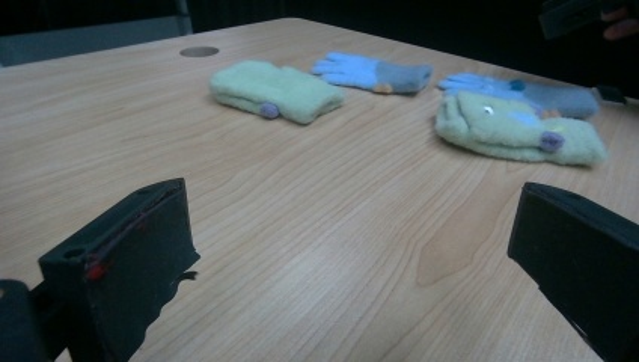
Pixel [335, 328] has a depth from the camera of 13.4 centimeters.
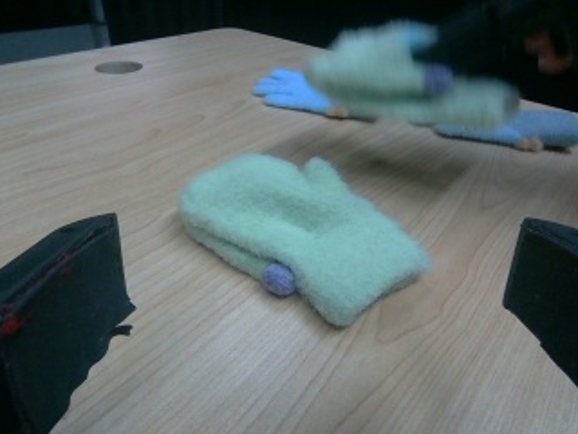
Pixel [215, 198] has a depth from the camera of 19.0 centimeters.
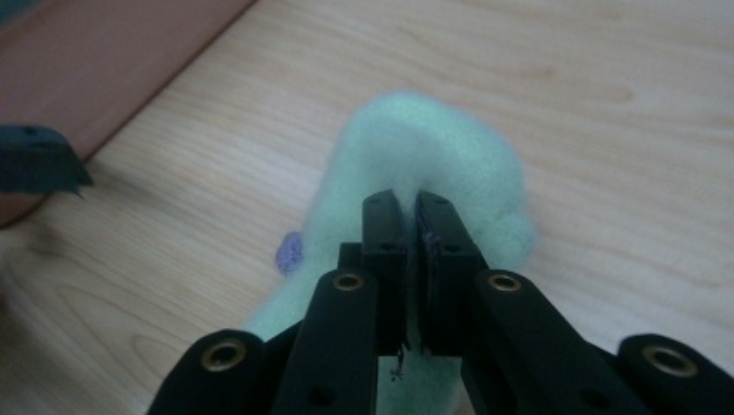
Pixel [367, 287] has a depth from the camera of 6.2 centimeters.
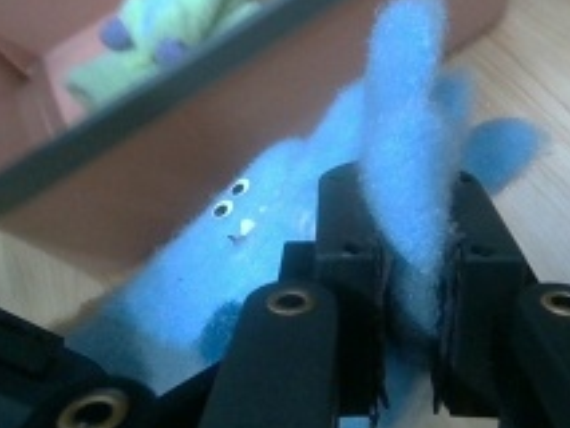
Pixel [239, 346] has a depth from the camera of 6.5 centimeters.
